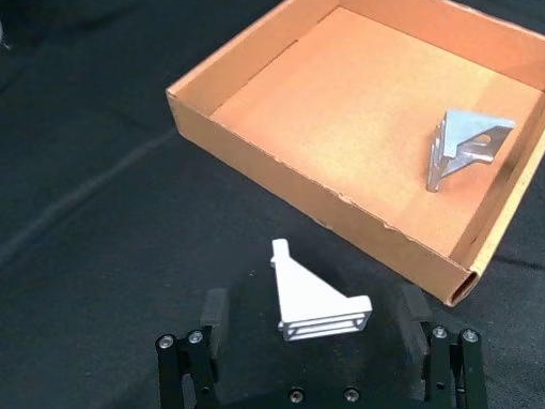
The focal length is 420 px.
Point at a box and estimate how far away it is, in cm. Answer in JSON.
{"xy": [323, 102], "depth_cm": 30.7}
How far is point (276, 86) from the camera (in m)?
0.316
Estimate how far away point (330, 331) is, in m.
0.207
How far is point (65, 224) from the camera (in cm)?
24.6
